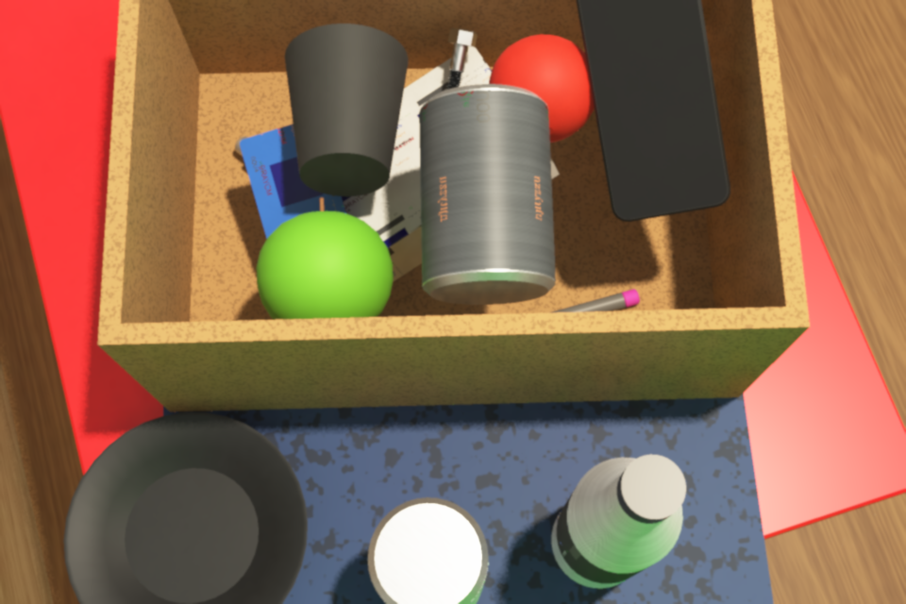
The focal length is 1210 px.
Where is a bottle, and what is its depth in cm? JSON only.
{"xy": [619, 520], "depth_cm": 59.6}
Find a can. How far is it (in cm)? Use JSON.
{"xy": [486, 195], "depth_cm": 64.6}
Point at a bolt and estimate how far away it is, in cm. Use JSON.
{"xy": [460, 54], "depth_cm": 77.7}
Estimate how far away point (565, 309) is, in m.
0.81
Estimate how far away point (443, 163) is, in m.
0.66
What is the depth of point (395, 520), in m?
0.67
